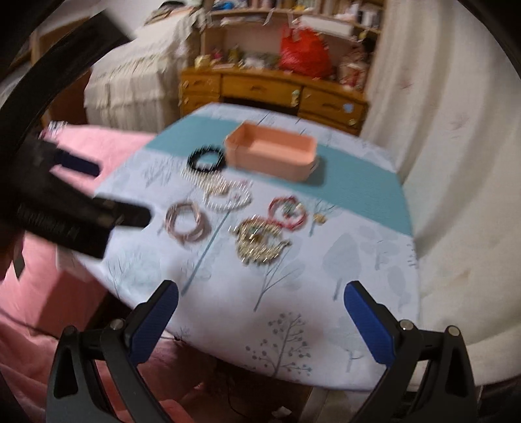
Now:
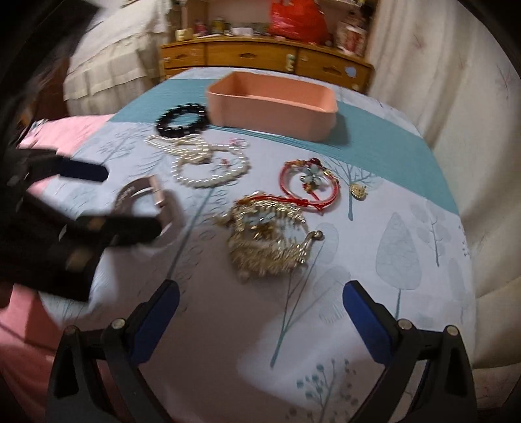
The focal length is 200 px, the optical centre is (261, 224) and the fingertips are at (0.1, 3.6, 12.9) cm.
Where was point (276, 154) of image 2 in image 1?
[269, 191]
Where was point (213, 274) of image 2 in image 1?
[226, 259]
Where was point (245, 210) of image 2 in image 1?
[246, 226]
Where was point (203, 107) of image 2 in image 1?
[222, 150]
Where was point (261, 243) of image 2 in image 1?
[254, 245]
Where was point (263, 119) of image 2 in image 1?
[262, 166]
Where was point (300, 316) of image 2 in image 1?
[273, 285]
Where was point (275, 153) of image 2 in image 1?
[269, 190]
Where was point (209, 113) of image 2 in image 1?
[226, 155]
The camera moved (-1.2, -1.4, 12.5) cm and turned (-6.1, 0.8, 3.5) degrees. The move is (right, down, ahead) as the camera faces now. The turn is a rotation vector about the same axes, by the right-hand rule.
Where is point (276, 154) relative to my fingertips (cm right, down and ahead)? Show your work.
In image 1: (269, 191)
Lens distortion: too large to triangulate
Estimated depth ≈ 21.8 cm
Right of the camera ≈ 1.7 cm
Down from the camera ≈ -8.0 cm
From the fingertips = (right, down, depth) − fingertips = (1.7, -8.0, 21.8) − (0.1, 3.6, 12.9) = (1.6, -11.6, 8.9) cm
Would closing now pinch that exact spot? no
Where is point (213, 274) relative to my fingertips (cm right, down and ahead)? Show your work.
In image 1: (226, 259)
Lens distortion: small
Without the rotation = (226, 259) rotated by (6.1, -0.8, -3.5) degrees = (225, 240)
Shift in y = 240 − 274 = -34 px
Pixels from centre = 240 − 224 = 16 px
Depth = (focal length × move down − pixels from centre × move ahead) / shift = (200 × (-1.4) − 16 × 12.5) / (-34) = (-280 − 200) / (-34) = -480 / (-34) = 14.1 cm
Right of the camera ≈ -3.5 cm
Down from the camera ≈ 3.7 cm
From the fingertips = (right, down, depth) − fingertips = (-3.5, 3.7, 14.1) − (0.1, 3.6, 12.9) = (-3.6, 0.1, 1.2) cm
Would closing now pinch that exact spot? maybe
